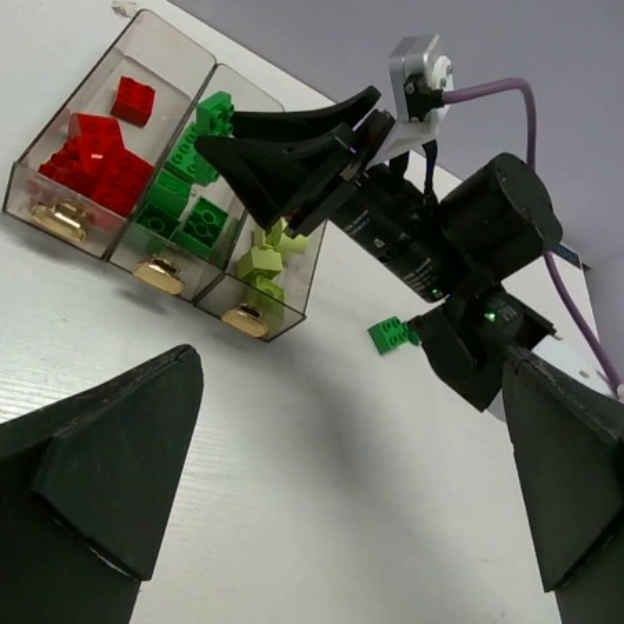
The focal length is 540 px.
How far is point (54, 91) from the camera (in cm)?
47.0
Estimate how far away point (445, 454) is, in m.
0.59
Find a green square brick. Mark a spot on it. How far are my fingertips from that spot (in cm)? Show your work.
Where the fingertips would meet: at (349, 359), depth ≈ 14.9 cm
Green square brick: at (169, 192), depth ≈ 46.0 cm
Forward = object depth − fingertip depth = 46.0 − 14.9 = 31.1 cm
Right of the fingertips ≈ -16.5 cm
Down from the fingertips ≈ -10.6 cm
Straight-line distance = √(forward² + right² + down²) = √(31.1² + (-16.5)² + (-10.6)²) = 36.8 cm
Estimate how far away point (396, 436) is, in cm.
55.8
